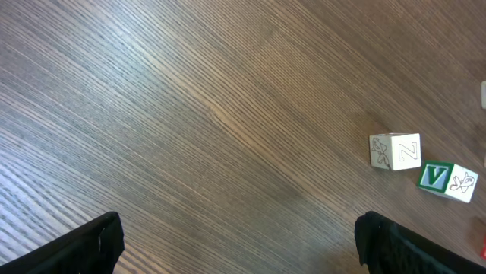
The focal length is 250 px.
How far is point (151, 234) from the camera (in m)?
0.203
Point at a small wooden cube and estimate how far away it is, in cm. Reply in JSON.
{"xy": [396, 155], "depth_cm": 21.2}
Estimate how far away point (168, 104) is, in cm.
20.3
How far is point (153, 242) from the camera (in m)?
0.204
